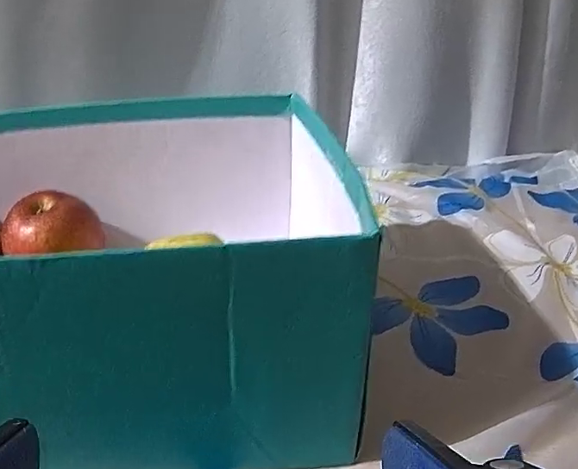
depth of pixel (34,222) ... 354 millimetres
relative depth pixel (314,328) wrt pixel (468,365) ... -100 millimetres
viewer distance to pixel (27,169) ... 394 millimetres
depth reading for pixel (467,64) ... 546 millimetres
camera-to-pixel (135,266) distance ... 208 millimetres
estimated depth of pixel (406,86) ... 554 millimetres
